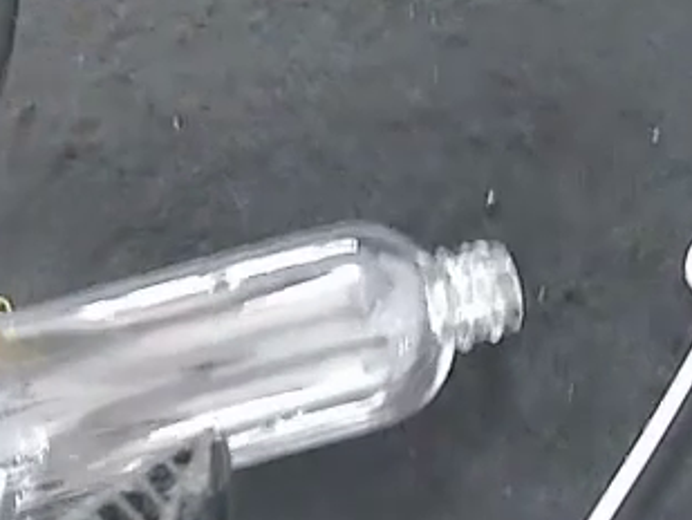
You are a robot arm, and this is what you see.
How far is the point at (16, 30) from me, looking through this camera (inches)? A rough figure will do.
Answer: The camera is 10 inches from the point at (16, 30).
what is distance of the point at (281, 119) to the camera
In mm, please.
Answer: I'd estimate 241 millimetres.
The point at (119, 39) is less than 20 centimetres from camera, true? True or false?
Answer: False
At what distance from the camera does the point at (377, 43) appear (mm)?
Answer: That's 250 millimetres.
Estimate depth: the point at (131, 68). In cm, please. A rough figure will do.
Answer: Looks like 25 centimetres.
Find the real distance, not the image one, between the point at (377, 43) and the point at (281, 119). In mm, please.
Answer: ~32 millimetres
